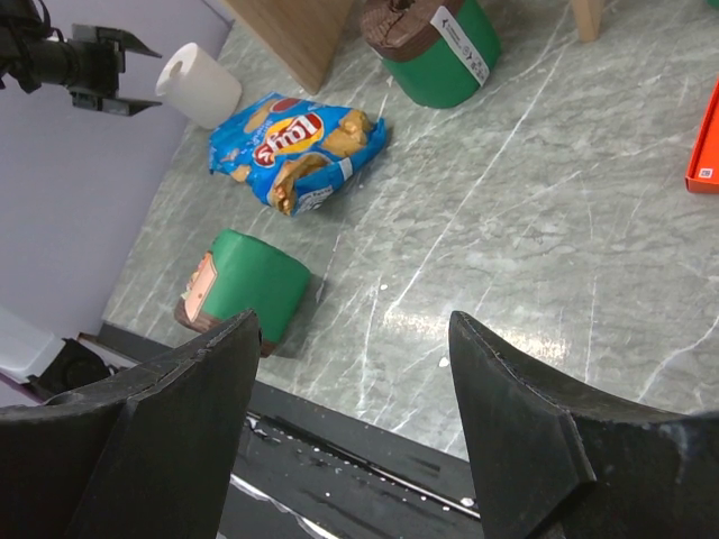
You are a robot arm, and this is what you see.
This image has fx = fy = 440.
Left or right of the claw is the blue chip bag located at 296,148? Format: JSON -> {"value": "left"}
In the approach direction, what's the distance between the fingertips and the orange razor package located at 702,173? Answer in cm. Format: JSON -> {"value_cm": 18.0}
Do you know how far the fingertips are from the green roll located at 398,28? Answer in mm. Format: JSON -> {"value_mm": 383}
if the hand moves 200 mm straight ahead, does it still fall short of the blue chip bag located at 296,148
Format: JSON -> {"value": true}
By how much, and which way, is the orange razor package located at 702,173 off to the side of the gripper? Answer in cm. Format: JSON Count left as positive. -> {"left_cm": -25.0}
